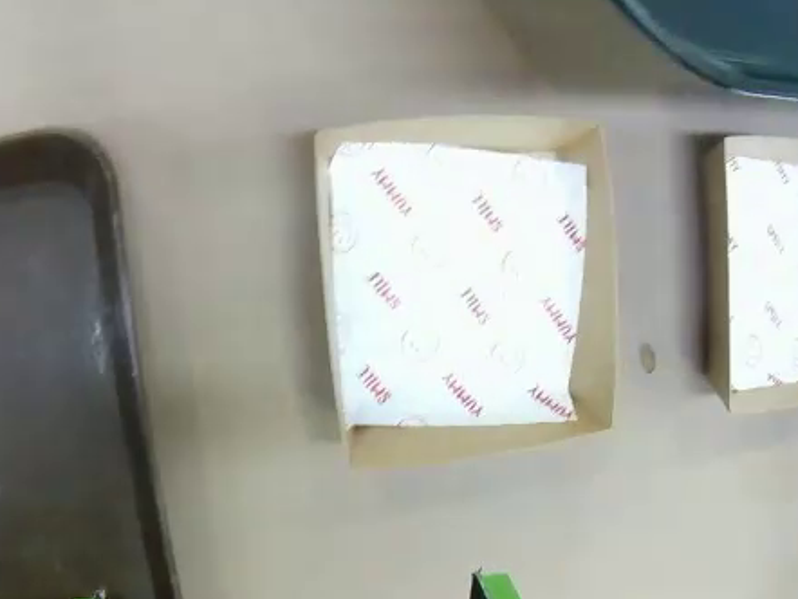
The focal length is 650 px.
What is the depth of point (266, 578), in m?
0.324
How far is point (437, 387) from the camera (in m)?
0.307
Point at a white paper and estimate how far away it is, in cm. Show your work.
Location: (459, 244)
Endpoints: (457, 148), (457, 424)
Apparent size = 424 − 148 = 276 px
Real size ≈ 13.2 cm
Distance = focal length × real size ÷ apparent size = 650 × 13.2 ÷ 276 = 31.1 cm
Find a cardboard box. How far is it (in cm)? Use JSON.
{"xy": [544, 136], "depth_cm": 27.3}
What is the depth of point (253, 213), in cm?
28.5
